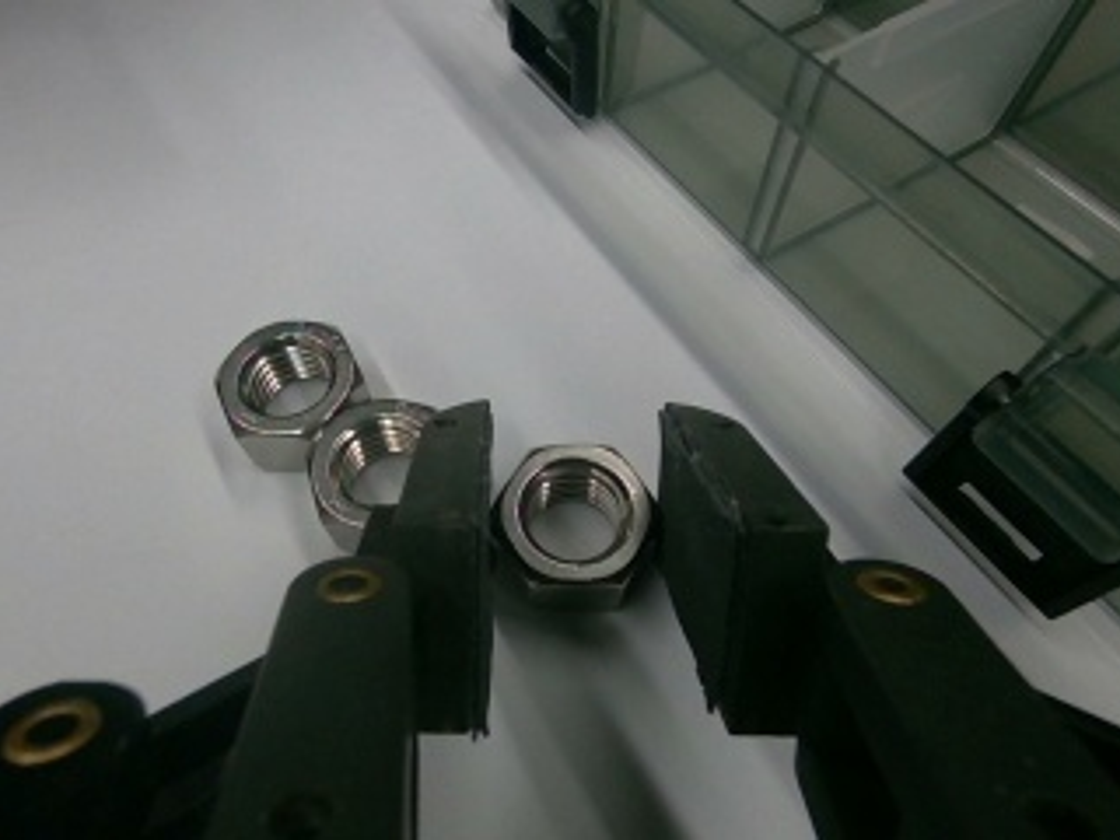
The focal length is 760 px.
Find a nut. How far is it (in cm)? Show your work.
Location: (295, 351)
Endpoints: (240, 436), (341, 335)
Span in the image = sqrt((341 - 240)^2 + (436 - 335)^2) = 143 px
Physical span: about 2.2 cm
Depth = focal length * physical span / span in the image = 760 * 2.2 / 143 = 11.7 cm
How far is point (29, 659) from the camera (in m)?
0.108
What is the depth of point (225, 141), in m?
0.160
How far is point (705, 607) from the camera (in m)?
0.075
